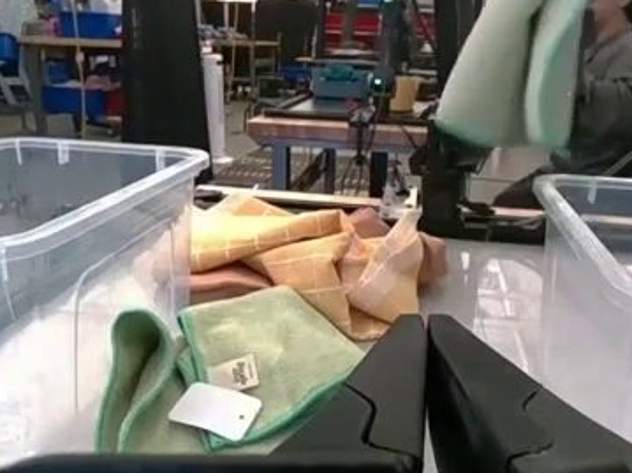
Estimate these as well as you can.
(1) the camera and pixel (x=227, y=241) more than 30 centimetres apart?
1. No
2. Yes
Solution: 2
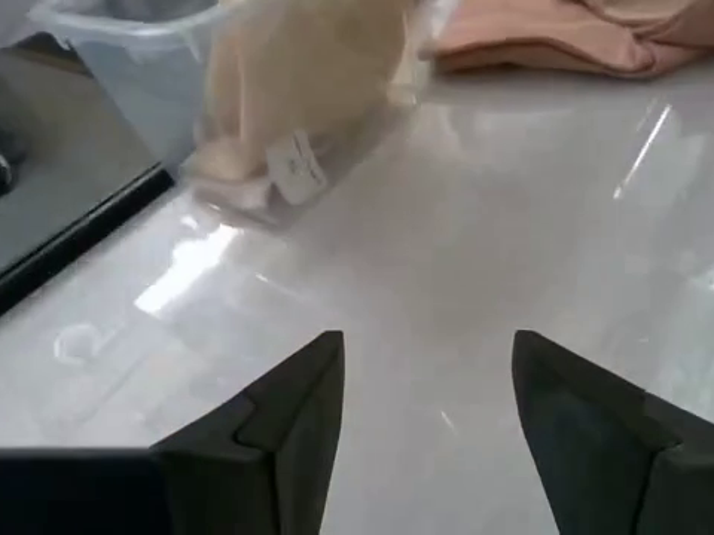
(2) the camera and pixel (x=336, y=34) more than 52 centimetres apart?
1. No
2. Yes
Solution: 1
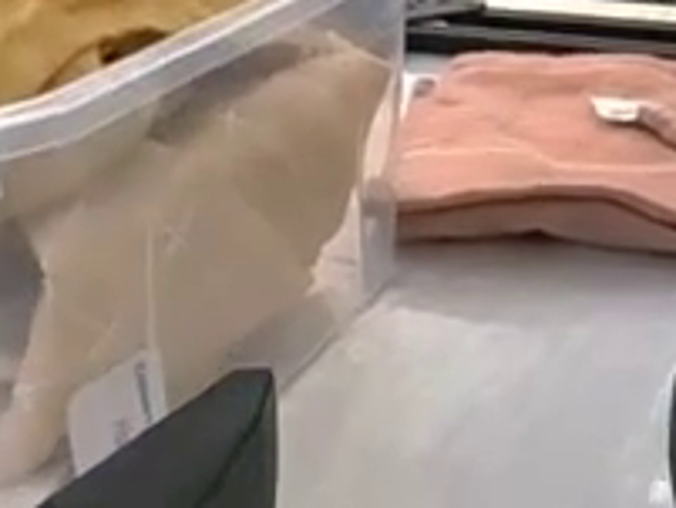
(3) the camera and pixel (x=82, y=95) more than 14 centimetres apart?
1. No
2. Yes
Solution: 2
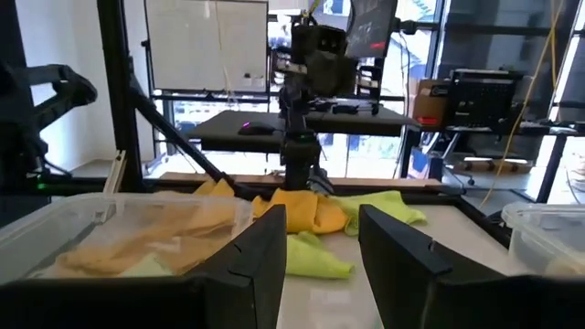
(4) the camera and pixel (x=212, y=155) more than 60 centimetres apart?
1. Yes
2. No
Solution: 1
